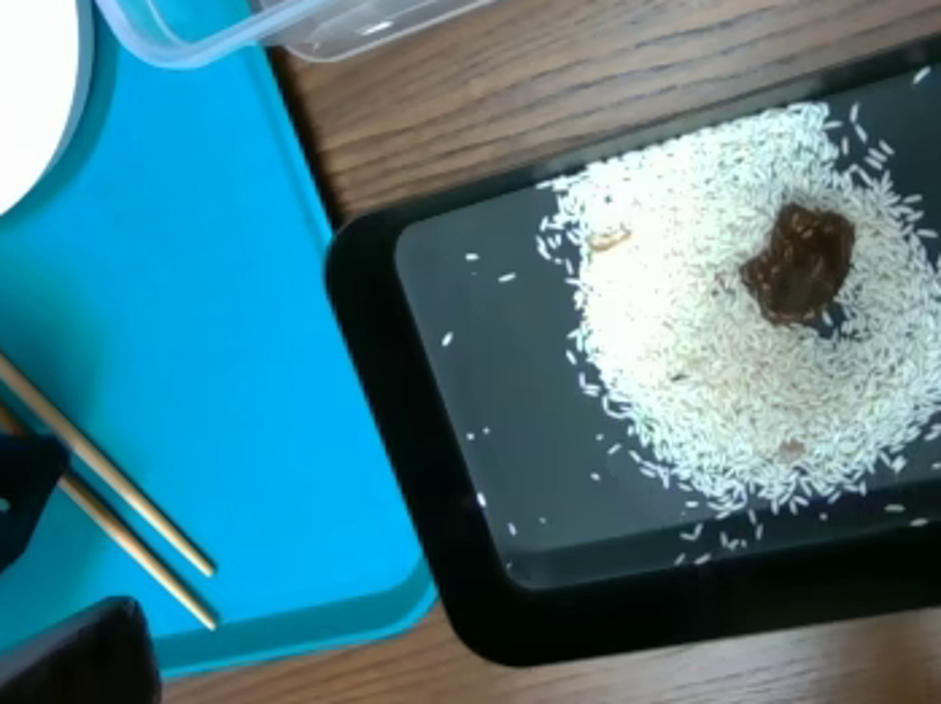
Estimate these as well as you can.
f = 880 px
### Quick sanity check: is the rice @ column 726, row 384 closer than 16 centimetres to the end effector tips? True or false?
false

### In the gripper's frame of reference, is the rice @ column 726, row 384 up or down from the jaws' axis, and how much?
down 8.7 centimetres

